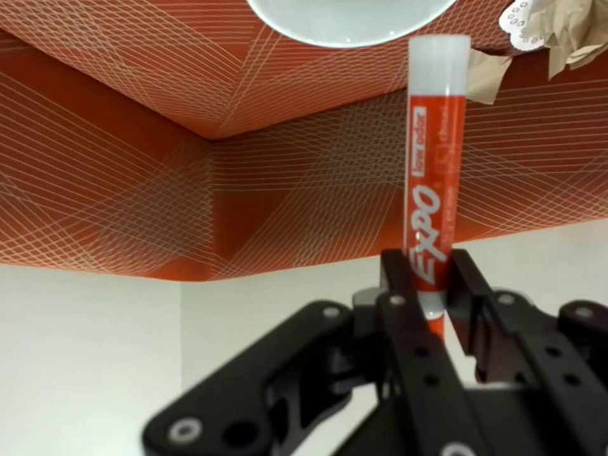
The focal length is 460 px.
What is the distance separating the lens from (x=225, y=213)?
1.215 m

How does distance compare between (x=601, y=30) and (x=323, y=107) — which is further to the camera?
(x=323, y=107)

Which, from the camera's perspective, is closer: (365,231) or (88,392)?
(365,231)

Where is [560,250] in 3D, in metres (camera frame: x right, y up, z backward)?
(0.583, -0.051, -1.019)

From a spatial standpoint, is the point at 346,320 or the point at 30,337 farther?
the point at 30,337

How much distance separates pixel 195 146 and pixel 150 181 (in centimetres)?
18.5

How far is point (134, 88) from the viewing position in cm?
95.1

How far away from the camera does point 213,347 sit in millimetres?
1455

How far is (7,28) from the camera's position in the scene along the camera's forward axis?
0.756 m

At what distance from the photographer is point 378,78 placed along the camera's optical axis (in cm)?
96.6

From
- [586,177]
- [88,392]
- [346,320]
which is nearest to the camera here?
[346,320]

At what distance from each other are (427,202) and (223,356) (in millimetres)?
1374

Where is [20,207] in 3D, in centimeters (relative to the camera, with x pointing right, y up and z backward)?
(-45.8, 3.3, -79.2)

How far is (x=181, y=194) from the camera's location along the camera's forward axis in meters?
1.135

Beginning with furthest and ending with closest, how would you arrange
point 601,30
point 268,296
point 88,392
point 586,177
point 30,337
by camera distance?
1. point 268,296
2. point 88,392
3. point 30,337
4. point 586,177
5. point 601,30

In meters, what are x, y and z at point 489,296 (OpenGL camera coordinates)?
(0.052, -0.019, -0.126)

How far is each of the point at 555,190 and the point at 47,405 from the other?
3.963 ft

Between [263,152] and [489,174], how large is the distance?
0.547 metres

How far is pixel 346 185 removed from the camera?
1.085m

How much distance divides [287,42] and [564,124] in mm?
553

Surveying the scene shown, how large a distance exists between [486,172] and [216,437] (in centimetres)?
95.9

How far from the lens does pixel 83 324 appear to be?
1199 millimetres

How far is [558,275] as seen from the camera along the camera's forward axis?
1.019m
